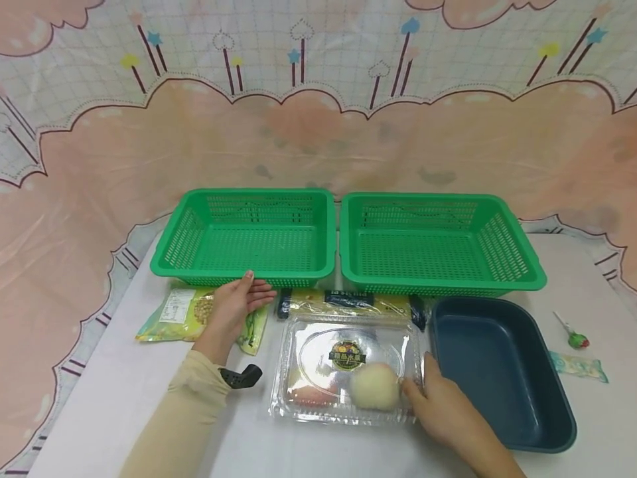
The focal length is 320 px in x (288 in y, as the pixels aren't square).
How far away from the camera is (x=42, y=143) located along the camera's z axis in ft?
1.52

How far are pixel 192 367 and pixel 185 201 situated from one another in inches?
16.11

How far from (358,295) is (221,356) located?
0.28m

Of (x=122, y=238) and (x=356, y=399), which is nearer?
(x=356, y=399)

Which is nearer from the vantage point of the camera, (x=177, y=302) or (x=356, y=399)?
(x=356, y=399)

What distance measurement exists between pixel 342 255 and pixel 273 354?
235 millimetres

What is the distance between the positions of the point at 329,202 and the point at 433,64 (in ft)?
1.08

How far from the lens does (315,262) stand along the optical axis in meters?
0.70

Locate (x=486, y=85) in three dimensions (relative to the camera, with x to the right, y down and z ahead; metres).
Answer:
(0.261, -0.266, 0.509)

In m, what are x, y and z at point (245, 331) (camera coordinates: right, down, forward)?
(-0.134, 0.186, 0.574)

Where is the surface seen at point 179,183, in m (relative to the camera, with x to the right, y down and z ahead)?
(-0.310, -0.137, 0.691)

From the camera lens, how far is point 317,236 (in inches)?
29.30

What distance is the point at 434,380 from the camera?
0.42 meters

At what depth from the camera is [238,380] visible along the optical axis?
1.500ft

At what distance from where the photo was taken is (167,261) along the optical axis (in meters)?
0.61

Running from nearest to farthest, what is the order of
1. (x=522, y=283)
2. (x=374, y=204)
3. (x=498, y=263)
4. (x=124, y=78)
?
(x=124, y=78) < (x=522, y=283) < (x=498, y=263) < (x=374, y=204)

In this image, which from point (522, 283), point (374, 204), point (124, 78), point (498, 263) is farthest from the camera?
point (374, 204)

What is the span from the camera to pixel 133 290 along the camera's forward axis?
66.2 centimetres

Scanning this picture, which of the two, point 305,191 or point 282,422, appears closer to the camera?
point 282,422

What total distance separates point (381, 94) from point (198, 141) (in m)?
0.35

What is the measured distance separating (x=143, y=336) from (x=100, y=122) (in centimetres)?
41.9

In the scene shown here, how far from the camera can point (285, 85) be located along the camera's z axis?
1.693 ft

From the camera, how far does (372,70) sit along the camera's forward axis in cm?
48.8
